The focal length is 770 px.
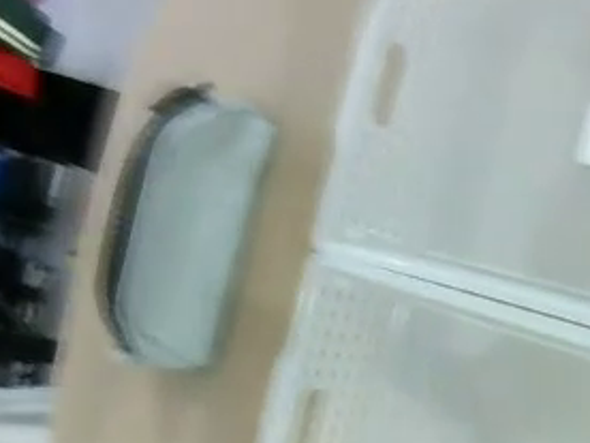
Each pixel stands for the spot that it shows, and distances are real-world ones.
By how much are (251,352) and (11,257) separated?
2.701m

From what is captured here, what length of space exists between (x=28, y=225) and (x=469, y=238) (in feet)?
9.398

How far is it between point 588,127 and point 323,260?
169 millimetres

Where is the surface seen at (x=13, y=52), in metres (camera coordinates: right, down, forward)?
(-0.633, -0.383, 1.644)

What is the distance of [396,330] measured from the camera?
1.586ft

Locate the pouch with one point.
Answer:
[180, 255]

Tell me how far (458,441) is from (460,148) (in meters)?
0.180

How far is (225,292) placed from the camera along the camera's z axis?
0.613m

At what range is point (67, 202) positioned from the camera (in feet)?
9.331

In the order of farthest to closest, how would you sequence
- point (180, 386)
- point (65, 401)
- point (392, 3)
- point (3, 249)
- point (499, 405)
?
point (3, 249), point (65, 401), point (180, 386), point (392, 3), point (499, 405)

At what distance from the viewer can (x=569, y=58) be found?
43.1 cm

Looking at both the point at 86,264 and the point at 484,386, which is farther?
the point at 86,264

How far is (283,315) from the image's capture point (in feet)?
1.857

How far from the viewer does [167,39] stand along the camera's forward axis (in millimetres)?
771

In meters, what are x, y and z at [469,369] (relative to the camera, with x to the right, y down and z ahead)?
(0.101, 0.086, 0.440)

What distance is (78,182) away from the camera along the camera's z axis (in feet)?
9.204

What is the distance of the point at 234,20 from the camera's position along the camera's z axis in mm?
692

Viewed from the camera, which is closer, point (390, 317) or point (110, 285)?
point (390, 317)
